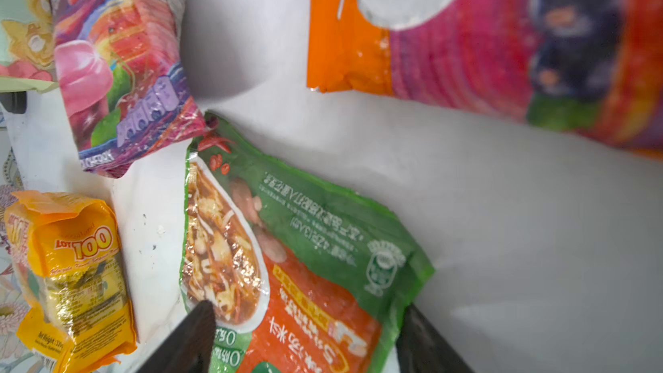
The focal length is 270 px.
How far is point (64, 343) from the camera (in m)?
0.23
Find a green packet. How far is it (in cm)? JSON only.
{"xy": [259, 225], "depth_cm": 10.3}
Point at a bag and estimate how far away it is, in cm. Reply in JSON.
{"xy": [77, 327], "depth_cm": 22.3}
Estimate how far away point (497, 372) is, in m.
0.08
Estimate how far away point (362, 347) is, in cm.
8.3
